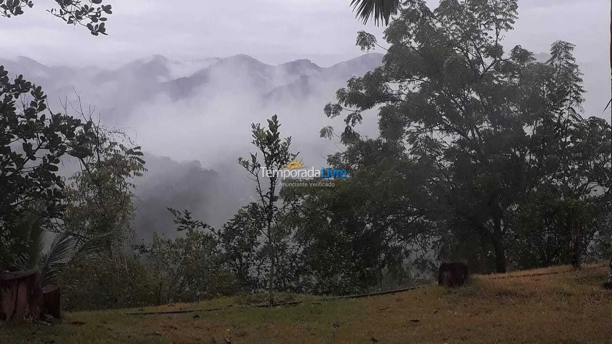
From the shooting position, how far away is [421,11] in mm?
16422

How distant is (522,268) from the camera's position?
11867 millimetres

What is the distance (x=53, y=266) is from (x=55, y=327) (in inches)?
53.8

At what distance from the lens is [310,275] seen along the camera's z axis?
12.8 m

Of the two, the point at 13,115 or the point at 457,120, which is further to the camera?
the point at 457,120

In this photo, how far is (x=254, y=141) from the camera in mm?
8336

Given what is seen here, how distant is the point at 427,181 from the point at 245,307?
362 inches

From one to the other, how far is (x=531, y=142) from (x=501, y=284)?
334 inches

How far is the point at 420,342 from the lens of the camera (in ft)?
18.5

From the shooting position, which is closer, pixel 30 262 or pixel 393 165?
pixel 30 262

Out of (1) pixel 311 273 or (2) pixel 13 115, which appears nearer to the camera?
(2) pixel 13 115

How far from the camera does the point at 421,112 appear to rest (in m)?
15.5

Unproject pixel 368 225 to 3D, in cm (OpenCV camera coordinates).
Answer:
(203, 173, 1627)

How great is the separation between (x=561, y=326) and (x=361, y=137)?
41.2ft

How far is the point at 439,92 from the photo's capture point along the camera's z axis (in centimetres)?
1588

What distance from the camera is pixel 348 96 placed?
17188 millimetres

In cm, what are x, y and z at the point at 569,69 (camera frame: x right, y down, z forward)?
(833, -326, 1583)

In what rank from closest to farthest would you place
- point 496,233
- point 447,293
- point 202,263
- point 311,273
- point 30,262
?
point 30,262
point 447,293
point 202,263
point 311,273
point 496,233

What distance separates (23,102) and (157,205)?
27.5 m

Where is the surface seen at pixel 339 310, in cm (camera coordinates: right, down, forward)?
(49, 205, 737)

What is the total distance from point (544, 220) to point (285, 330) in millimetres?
7297

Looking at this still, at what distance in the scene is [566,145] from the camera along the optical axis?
15.4m

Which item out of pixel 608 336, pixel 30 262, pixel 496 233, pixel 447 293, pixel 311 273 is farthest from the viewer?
pixel 496 233
